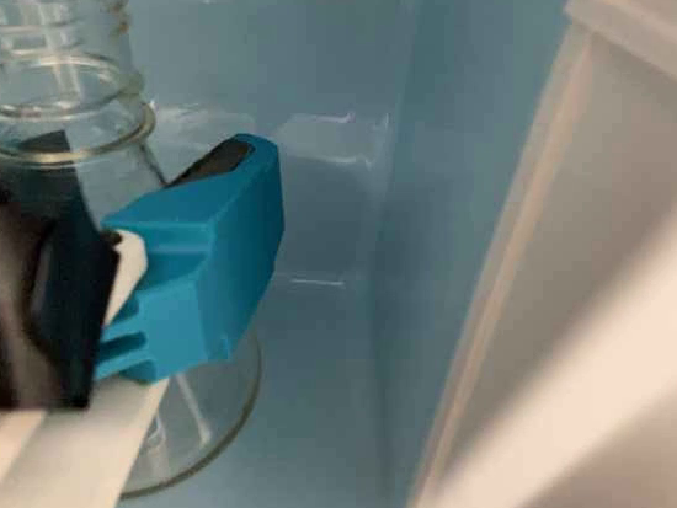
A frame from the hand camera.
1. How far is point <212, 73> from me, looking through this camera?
approximately 196 millimeters
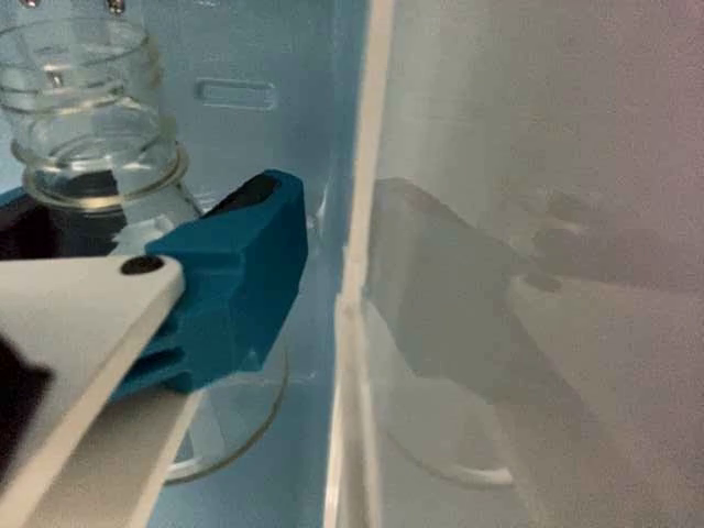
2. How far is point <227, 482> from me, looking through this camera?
approximately 216 millimeters
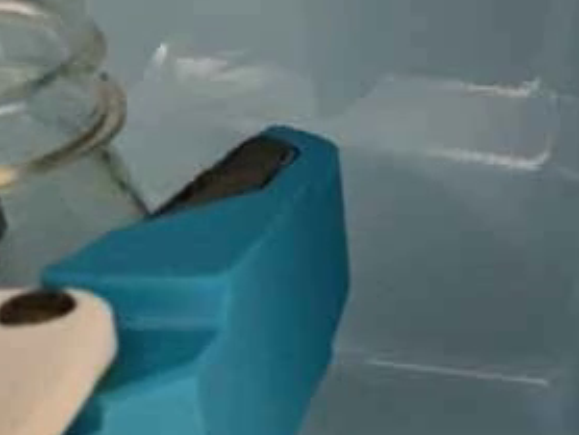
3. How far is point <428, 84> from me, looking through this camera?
approximately 210 millimeters
